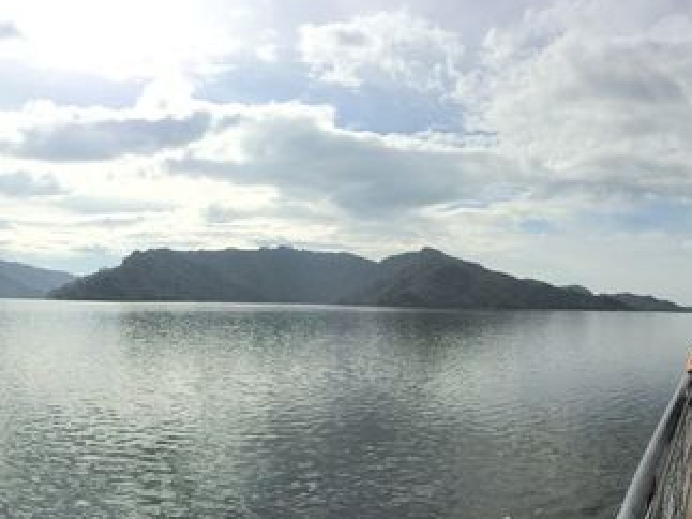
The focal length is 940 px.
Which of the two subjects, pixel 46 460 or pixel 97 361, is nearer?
pixel 46 460

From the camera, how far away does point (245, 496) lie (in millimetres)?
22128

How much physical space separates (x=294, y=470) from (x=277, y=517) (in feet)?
16.9

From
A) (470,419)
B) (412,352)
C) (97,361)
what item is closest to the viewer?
(470,419)

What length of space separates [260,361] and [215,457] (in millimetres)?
36709

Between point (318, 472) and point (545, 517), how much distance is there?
6.17 m

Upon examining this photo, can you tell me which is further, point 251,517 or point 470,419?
point 470,419

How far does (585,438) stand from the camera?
33.4m

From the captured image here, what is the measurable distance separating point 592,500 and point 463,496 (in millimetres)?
2910

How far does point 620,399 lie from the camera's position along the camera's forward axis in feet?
153

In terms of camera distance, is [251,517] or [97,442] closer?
[251,517]

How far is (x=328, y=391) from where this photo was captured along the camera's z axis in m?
45.3

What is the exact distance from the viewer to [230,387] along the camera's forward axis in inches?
1814

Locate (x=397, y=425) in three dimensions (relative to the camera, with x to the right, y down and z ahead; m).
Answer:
(1.64, 5.91, 34.67)

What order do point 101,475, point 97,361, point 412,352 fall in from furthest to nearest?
point 412,352
point 97,361
point 101,475

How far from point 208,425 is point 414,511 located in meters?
12.8

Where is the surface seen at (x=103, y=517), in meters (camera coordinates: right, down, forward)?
(-5.05, 5.45, 19.13)

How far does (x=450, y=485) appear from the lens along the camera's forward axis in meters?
24.3

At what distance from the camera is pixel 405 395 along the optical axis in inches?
1756

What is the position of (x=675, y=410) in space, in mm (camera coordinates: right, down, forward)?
(3997, 1909, 13122)

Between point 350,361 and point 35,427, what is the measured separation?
3670cm

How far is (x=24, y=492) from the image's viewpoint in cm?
2081

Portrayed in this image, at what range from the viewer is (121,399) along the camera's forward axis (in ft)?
128
